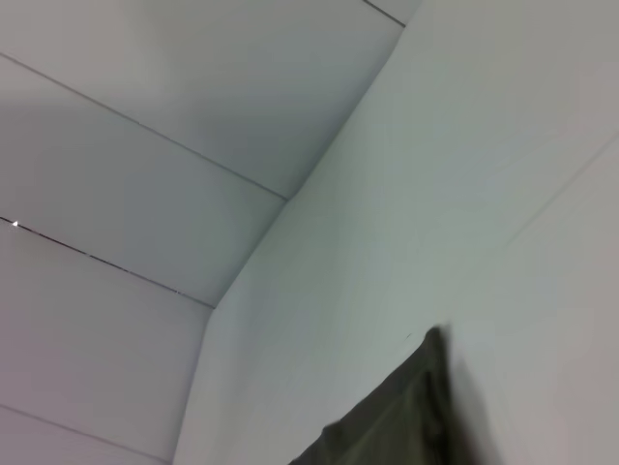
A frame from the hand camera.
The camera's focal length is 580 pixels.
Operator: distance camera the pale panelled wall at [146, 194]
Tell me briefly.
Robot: Roughly 115.5cm.
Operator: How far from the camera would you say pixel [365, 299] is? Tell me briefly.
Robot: Its depth is about 62.8cm.
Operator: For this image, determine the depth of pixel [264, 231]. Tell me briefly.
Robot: It's 120.1cm away.
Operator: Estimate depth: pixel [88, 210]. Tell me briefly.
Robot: About 118.8cm.
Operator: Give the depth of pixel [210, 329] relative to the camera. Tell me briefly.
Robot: I'd say 128.7cm.
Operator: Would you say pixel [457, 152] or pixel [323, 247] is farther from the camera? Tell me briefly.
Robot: I think pixel [323, 247].
